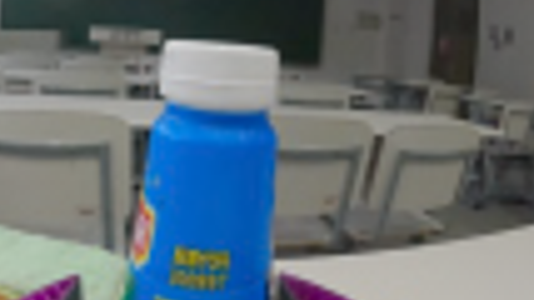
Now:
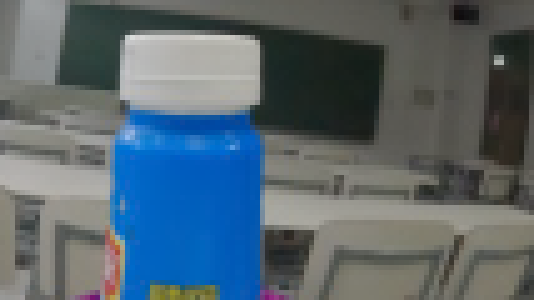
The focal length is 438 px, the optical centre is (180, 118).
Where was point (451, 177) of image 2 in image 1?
[397, 96]
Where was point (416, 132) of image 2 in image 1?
[362, 56]
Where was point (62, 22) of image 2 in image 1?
out of view
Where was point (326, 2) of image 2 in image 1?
out of view
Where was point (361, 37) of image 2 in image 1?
out of view
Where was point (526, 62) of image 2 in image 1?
out of view
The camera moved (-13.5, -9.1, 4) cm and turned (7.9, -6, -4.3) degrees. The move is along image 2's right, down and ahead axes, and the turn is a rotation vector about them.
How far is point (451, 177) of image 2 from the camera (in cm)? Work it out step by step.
In image 1: (397, 96)
Lens distortion: too large to triangulate
Depth ≈ 398.3 cm
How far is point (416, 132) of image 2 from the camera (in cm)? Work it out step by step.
In image 1: (362, 56)
Lens distortion: too large to triangulate
Depth ≈ 626.8 cm
